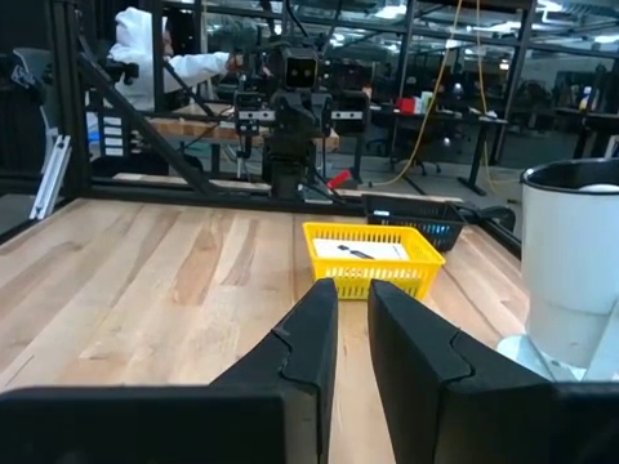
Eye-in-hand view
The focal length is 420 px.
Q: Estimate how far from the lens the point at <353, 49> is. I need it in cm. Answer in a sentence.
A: That's 417 centimetres.
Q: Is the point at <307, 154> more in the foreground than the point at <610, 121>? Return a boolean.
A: True
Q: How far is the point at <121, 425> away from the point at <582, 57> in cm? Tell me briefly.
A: Estimated: 504 centimetres.
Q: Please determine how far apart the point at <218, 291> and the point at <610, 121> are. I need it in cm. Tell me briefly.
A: Just about 422 centimetres.
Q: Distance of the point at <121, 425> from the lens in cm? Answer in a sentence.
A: It's roughly 4 centimetres from the lens.
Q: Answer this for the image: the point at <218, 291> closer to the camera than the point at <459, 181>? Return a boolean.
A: True
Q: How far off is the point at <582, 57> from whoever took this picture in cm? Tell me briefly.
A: Estimated at 396 centimetres.
